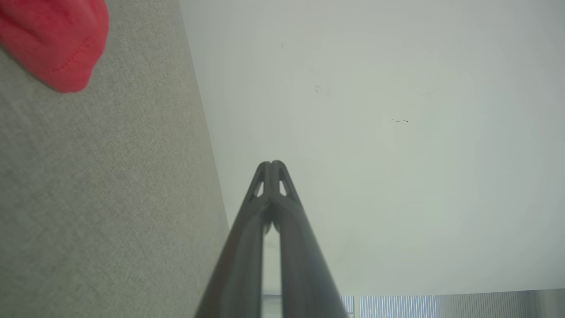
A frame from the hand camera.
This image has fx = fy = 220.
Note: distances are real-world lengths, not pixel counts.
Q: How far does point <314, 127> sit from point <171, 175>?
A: 44.4 cm.
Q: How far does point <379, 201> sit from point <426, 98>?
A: 39.7 cm.
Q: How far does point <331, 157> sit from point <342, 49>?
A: 31.5 cm.
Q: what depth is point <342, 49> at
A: 51.5 cm.
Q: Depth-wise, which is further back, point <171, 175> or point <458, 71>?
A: Point <458, 71>.
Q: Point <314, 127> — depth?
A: 63.2 cm.
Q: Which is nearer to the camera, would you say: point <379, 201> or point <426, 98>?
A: Point <426, 98>.
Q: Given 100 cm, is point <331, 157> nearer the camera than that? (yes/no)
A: Yes.
